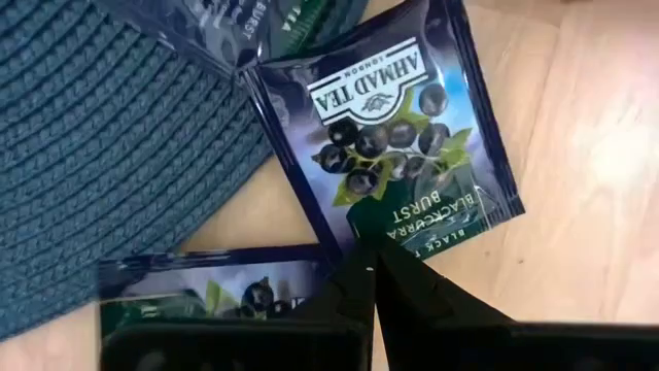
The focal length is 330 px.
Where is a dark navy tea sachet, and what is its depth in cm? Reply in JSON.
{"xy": [374, 108], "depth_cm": 8.9}
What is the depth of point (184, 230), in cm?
9.6
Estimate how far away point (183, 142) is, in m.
0.09
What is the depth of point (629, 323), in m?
0.11
